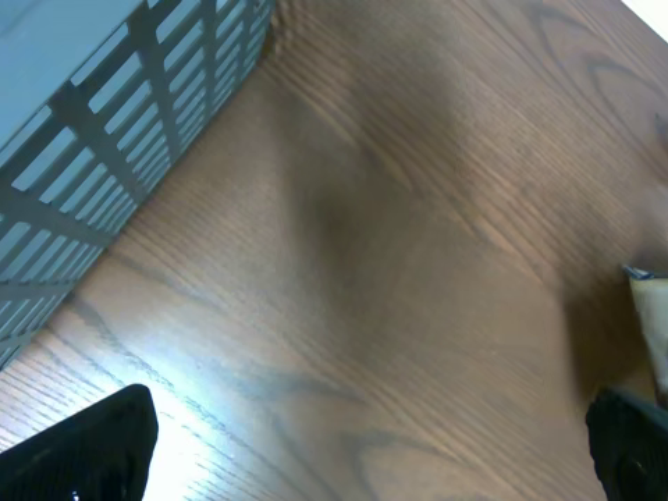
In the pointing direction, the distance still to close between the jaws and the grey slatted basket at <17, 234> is 96 mm.
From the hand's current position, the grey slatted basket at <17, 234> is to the left.
